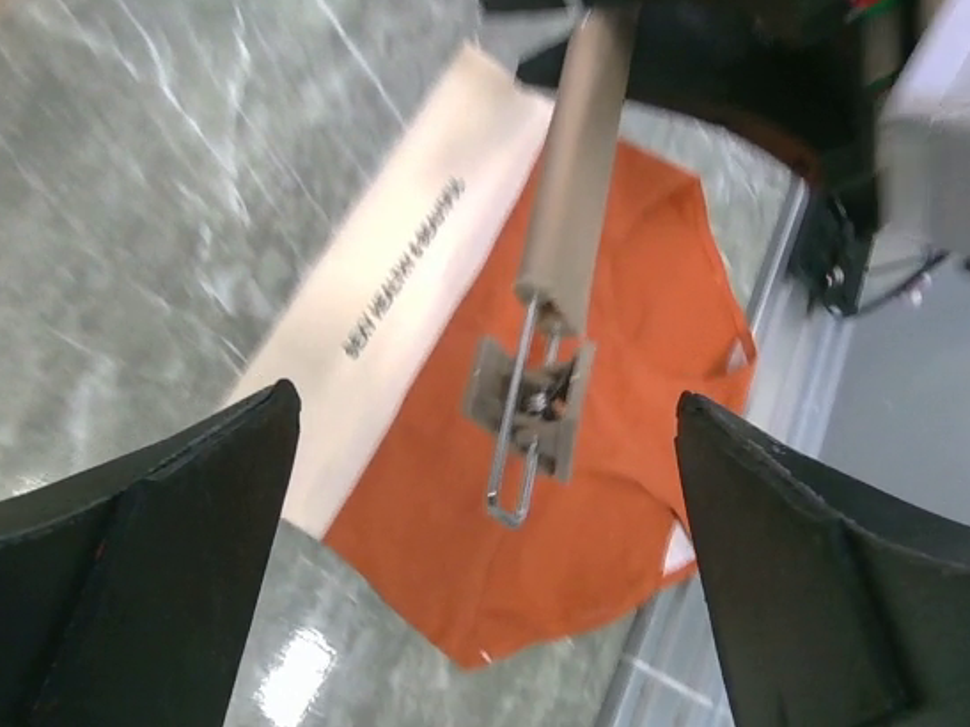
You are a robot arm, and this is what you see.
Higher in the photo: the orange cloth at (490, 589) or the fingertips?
the fingertips

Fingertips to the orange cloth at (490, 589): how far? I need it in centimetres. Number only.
24.6

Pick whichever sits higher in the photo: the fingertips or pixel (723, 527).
the fingertips

